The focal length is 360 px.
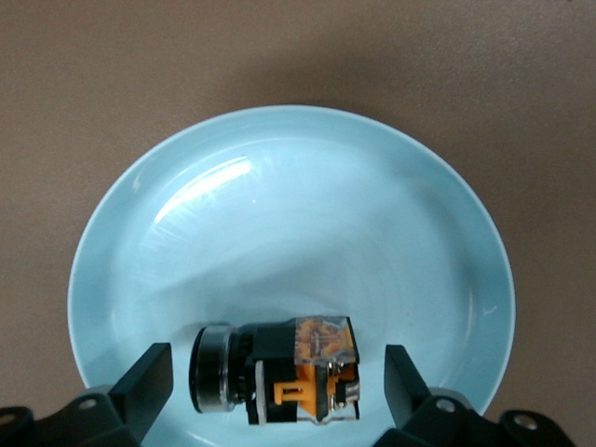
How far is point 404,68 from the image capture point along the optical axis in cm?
14.3

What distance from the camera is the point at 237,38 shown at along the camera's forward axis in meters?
0.14

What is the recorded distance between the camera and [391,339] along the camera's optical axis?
16.6cm

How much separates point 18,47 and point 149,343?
13.3 centimetres

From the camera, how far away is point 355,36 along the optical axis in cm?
14.1

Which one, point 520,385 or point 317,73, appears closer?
point 317,73

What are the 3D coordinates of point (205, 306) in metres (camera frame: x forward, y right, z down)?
(0.162, -0.043, 0.036)

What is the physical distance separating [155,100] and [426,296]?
0.465 feet

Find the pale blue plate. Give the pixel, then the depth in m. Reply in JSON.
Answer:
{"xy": [279, 205], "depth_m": 0.149}

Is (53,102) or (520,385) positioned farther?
(520,385)

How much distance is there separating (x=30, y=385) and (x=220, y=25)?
0.19 meters

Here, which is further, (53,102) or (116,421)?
(53,102)

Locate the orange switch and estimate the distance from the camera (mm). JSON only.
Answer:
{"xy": [276, 372], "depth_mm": 137}

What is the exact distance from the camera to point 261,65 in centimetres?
14.3

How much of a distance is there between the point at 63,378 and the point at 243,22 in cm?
18.5

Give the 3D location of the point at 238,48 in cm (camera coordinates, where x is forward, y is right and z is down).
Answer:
(14.2, -2.5, -7.0)

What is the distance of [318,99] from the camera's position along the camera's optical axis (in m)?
0.15

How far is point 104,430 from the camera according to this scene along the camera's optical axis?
8.8 centimetres

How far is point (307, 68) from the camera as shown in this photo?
143 mm
